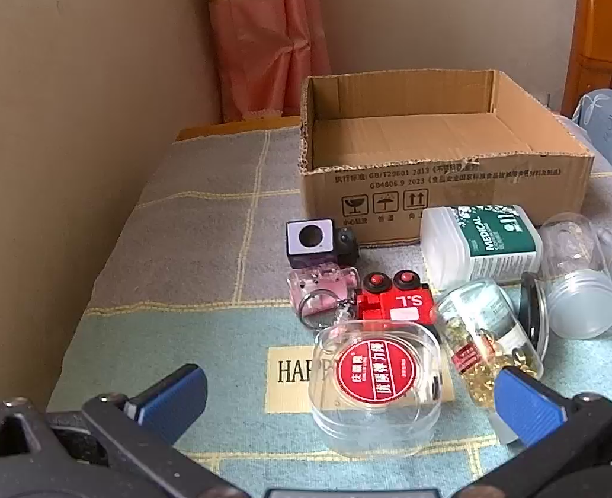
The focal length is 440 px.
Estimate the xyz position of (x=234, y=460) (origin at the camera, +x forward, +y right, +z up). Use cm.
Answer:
(23.9, -4.5, -12.5)

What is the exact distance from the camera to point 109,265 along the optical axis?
15.17 inches

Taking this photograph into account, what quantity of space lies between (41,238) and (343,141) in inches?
13.43

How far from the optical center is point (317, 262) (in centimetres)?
32.1

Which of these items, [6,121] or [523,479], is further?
[6,121]

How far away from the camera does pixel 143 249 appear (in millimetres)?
397

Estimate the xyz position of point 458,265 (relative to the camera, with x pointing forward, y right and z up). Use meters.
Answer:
(0.296, 0.107, -0.012)

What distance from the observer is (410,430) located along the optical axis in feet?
0.730

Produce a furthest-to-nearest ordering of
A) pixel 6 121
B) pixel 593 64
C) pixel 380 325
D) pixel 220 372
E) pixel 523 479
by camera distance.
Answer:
pixel 593 64, pixel 6 121, pixel 220 372, pixel 380 325, pixel 523 479

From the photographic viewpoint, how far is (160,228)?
0.419 meters

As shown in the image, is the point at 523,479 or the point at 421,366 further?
the point at 421,366

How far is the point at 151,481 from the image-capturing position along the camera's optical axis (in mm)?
67

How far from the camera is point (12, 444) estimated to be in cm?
7.5

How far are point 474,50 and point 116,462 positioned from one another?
1.286m

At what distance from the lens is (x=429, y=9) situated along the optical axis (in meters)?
1.033

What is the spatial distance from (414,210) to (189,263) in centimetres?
19.6

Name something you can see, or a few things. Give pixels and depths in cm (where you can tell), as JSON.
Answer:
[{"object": "small white-faced cube", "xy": [311, 238], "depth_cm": 32.5}, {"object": "woven cloth", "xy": [167, 246], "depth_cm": 39.8}, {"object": "red blocky toy", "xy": [396, 305], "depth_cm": 28.2}, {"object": "clear rounded plastic case", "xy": [378, 391]}, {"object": "pink transparent keychain", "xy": [321, 284]}]

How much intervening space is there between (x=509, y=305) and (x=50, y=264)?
0.413m
